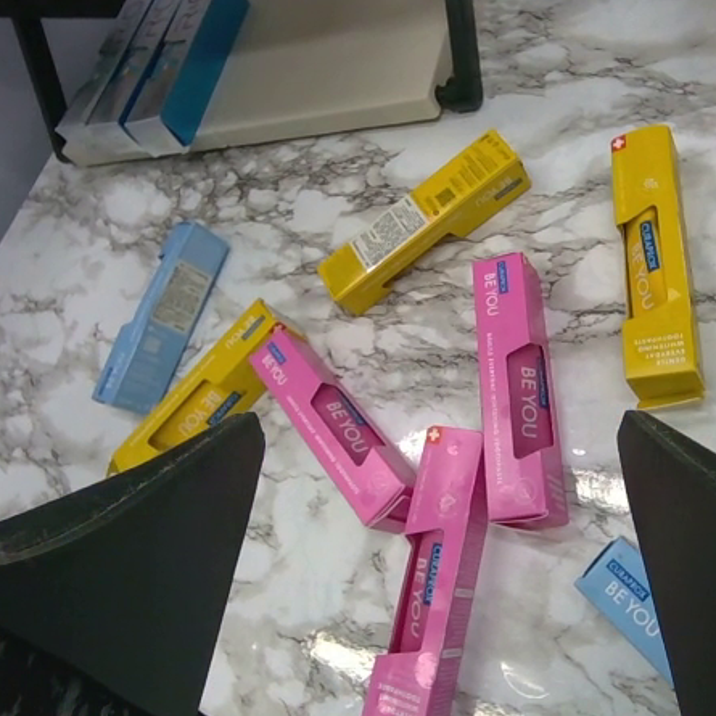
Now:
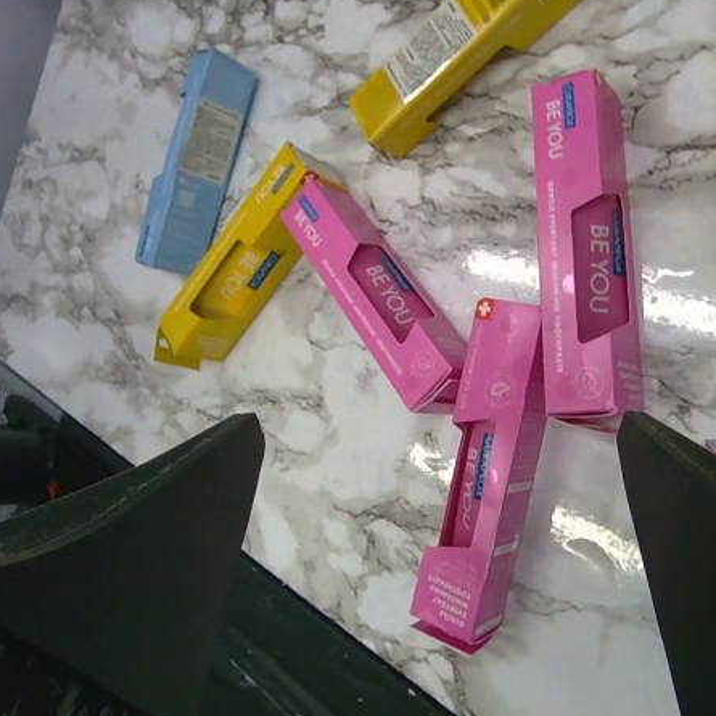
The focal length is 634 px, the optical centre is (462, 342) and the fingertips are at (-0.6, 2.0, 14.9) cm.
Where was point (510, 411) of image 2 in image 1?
[456, 521]
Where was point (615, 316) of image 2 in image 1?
[542, 439]
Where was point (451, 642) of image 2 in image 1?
out of view
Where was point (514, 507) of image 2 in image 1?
[459, 612]
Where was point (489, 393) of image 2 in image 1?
[438, 506]
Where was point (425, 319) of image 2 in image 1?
[379, 447]
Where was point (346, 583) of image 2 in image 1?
[286, 714]
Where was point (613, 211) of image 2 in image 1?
[538, 358]
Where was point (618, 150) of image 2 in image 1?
[539, 313]
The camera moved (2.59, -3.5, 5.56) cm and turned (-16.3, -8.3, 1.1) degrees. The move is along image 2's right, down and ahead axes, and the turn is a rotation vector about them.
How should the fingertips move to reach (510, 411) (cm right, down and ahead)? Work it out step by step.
Match in image 1: (456, 521)
Lens distortion: small
Corrected for the turn = (456, 521) rotated by (16.3, 8.3, -1.1) degrees = (549, 336)
Shift in y = 336 − 411 = -75 px
Pixels from centre = 336 − 342 = -6 px
Depth = (focal length × move down − pixels from centre × move ahead) / shift = (634 × (-3.5) − (-6) × 5.56) / (-75) = (-2219 − (-33.36)) / (-75) = -2185.64 / (-75) = 29.1 cm
Right of the camera = (x − centre x) × depth / focal length = (510 − 462) × 29.1 / 634 = 2.2 cm
Down from the camera = (y − centre y) × depth / focal length = (411 − 342) × 29.1 / 634 = 3.2 cm
From the fingertips = (right, down, depth) − fingertips = (2.2, 3.2, 29.1) − (-0.6, 2.0, 14.9) = (2.8, 1.2, 14.2) cm
Is that point where the fingertips would close? no
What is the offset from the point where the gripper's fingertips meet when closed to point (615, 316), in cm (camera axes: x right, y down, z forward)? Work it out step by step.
Match in image 1: (542, 439)
Lens distortion: small
Corrected for the turn = (542, 439) rotated by (16.3, 8.3, -1.1) degrees = (638, 255)
Shift in y = 255 − 316 = -61 px
Pixels from centre = 255 − 342 = -87 px
Depth = (focal length × move down − pixels from centre × move ahead) / shift = (634 × (-3.5) − (-87) × 5.56) / (-61) = (-2219 − (-483.72)) / (-61) = -1735.28 / (-61) = 28.4 cm
Right of the camera = (x − centre x) × depth / focal length = (615 − 462) × 28.4 / 634 = 6.9 cm
Down from the camera = (y − centre y) × depth / focal length = (316 − 342) × 28.4 / 634 = -1.2 cm
From the fingertips = (right, down, depth) − fingertips = (6.9, -1.2, 28.4) − (-0.6, 2.0, 14.9) = (7.5, -3.2, 13.5) cm
Is that point where the fingertips would close? no
